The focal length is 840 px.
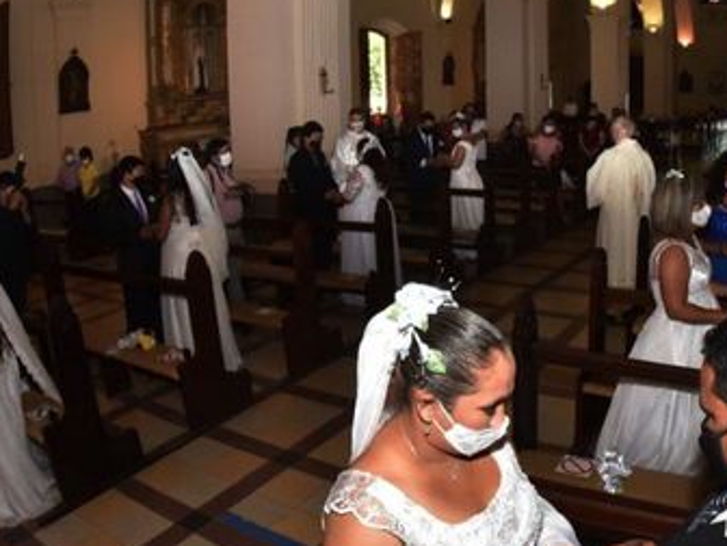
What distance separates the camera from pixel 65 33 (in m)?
15.4

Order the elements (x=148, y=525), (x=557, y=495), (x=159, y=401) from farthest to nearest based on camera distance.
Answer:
(x=159, y=401)
(x=148, y=525)
(x=557, y=495)

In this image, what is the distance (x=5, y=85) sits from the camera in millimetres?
14176

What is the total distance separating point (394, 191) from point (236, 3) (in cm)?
436

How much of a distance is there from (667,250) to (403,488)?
2690mm

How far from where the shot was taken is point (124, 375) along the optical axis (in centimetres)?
714

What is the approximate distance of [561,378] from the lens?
6532mm

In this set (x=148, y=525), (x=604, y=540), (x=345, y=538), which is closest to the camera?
(x=345, y=538)

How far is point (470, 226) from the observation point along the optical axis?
1033 cm

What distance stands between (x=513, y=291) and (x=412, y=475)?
7.41 m

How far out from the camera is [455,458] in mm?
2066

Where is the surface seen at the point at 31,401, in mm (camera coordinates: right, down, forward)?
(-2202, 878, 5903)

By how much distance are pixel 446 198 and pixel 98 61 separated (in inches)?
373

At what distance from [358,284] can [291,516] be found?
10.3 ft

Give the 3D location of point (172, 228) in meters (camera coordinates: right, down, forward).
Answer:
(-1.52, -0.34, 7.06)

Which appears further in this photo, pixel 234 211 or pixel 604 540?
pixel 234 211

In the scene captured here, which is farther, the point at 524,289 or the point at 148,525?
the point at 524,289

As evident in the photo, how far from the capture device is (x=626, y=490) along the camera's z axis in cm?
355

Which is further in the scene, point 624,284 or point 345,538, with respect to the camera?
point 624,284

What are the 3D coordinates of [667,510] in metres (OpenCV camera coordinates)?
(1.12, 0.87, 2.93)

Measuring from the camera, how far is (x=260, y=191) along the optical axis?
10682mm

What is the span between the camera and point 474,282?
9705mm

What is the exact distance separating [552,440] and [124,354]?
11.1 ft
